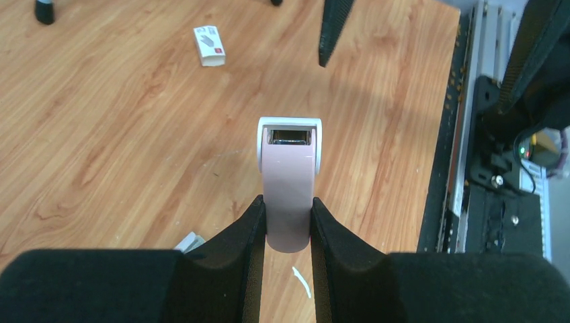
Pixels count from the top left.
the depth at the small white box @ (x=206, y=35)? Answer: The depth is 38.2 cm.
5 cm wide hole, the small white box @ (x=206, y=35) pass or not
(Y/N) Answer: Y.
